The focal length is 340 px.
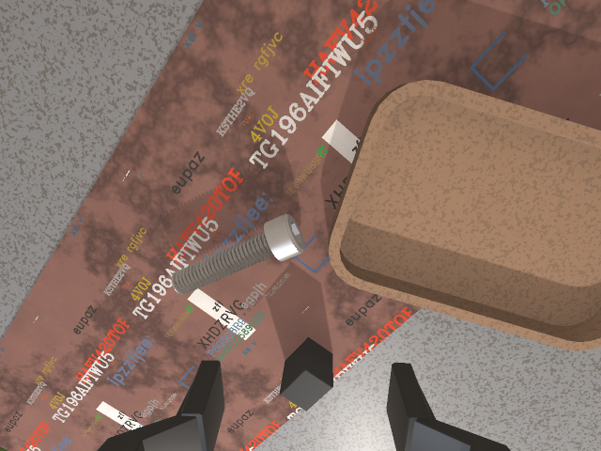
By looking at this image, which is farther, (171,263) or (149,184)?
(171,263)

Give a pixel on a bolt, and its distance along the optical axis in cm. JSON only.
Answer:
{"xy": [243, 255], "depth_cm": 25.0}

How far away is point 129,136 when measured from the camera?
0.816 feet

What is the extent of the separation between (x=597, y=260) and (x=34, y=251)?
444 millimetres

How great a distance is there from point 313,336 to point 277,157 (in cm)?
15.6

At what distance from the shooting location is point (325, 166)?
24.5 centimetres

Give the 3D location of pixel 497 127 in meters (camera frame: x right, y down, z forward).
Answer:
(0.128, -0.064, 0.224)

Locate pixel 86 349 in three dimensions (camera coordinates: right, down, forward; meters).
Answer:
(-0.201, 0.116, 0.323)

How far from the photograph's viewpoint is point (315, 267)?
27.4 centimetres

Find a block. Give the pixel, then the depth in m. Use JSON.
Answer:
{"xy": [307, 374], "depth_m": 0.263}

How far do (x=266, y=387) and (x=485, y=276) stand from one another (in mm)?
215

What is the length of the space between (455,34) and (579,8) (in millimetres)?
70

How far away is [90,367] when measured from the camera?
331 millimetres

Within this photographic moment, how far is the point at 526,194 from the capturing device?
237 millimetres

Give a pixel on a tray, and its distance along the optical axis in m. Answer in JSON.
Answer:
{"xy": [476, 213], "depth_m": 0.245}

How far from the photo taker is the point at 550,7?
20.2 cm

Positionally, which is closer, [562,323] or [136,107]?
[136,107]

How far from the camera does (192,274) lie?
0.852ft

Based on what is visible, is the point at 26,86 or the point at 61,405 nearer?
the point at 26,86

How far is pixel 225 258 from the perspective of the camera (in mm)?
252
